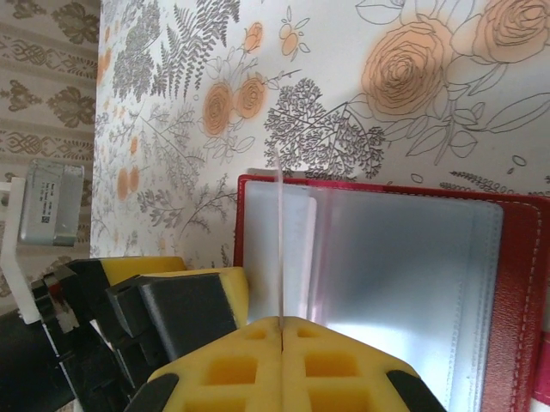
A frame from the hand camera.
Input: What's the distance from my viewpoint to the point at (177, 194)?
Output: Somewhere near 29.2 centimeters.
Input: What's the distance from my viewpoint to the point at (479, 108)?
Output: Somewhere near 11.8 centimeters.
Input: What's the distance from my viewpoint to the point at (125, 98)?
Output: Somewhere near 40.8 centimeters.
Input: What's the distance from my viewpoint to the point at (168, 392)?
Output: Somewhere near 5.7 centimeters.
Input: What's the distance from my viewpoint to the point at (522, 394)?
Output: Somewhere near 10.5 centimeters.
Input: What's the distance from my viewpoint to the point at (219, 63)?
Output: Somewhere near 24.9 centimeters.
